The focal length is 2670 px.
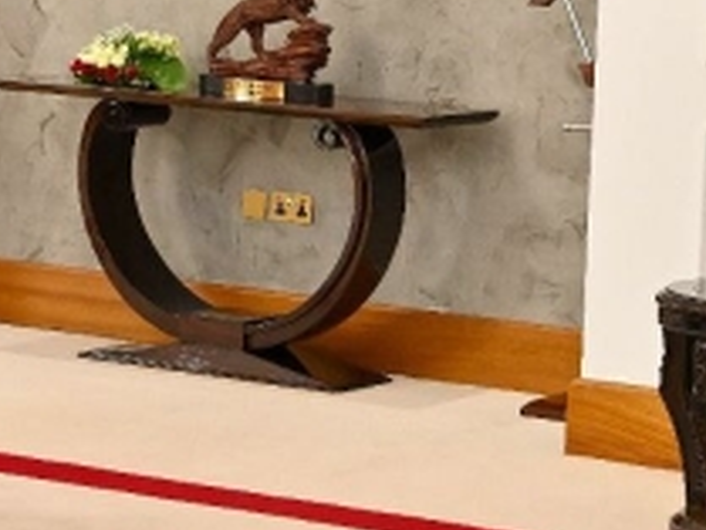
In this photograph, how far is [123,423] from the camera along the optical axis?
6.75m

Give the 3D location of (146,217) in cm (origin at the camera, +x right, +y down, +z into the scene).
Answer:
(-61, -14, 803)

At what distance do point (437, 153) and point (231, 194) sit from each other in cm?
71

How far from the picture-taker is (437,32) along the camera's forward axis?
7423mm

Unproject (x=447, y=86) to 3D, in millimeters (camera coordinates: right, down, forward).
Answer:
(262, -498, 7429)

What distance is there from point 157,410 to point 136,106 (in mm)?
1138

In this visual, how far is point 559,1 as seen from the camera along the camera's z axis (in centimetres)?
718

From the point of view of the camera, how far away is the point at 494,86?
24.1 feet

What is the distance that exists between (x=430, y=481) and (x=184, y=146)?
209cm

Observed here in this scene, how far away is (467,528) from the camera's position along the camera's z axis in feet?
18.6

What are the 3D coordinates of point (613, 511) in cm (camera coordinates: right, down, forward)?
(57, 54, 588)

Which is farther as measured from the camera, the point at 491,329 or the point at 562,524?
the point at 491,329

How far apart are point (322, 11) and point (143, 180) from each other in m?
0.82

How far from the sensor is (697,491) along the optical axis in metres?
5.33

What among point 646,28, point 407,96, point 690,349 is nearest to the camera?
point 690,349

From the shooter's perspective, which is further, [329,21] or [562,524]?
[329,21]

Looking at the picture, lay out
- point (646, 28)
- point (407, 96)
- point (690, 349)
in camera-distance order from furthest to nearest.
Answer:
1. point (407, 96)
2. point (646, 28)
3. point (690, 349)

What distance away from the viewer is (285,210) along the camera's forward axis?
7.75 meters

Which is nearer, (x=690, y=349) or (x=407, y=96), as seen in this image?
(x=690, y=349)

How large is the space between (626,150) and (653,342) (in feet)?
1.54

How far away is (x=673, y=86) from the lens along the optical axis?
20.7 ft

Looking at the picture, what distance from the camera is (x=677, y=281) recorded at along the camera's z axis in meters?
5.79

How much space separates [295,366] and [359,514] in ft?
5.52
